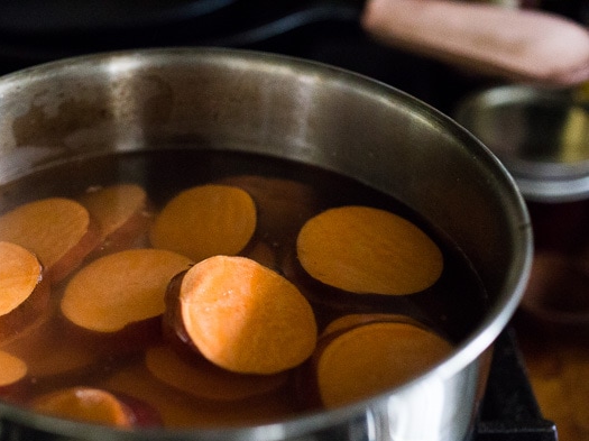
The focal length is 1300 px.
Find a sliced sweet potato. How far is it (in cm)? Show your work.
Position in the image: (195, 406)
Edge pixels: (101, 384), (294, 413)
Apparent span = √((294 - 101)² + (413 - 384)²) = 195 px
Physical span ≈ 6.8 cm
Depth = focal length × physical span / apparent span = 1300 × 6.8 / 195 = 45.3 cm
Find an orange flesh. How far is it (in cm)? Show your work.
Position in the image: (368, 251)
Edge pixels: (297, 238), (442, 266)
Apparent span = √((442 - 297)² + (266 - 238)²) = 148 px
Physical span ≈ 5.9 cm
Depth = focal length × physical span / apparent span = 1300 × 5.9 / 148 = 51.8 cm
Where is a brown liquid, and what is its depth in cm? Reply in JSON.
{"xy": [275, 231], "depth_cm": 53.8}
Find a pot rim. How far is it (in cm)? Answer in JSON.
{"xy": [186, 434], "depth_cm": 37.8}
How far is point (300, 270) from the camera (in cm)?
51.3
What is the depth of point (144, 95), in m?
0.572
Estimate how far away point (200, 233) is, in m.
0.541
